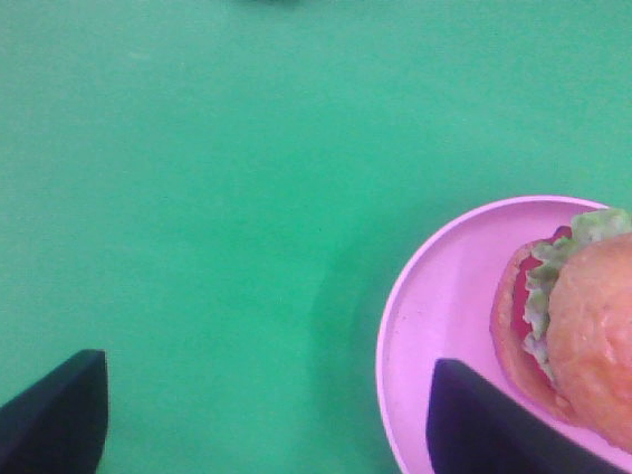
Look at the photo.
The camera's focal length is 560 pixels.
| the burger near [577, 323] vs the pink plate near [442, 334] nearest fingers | burger |
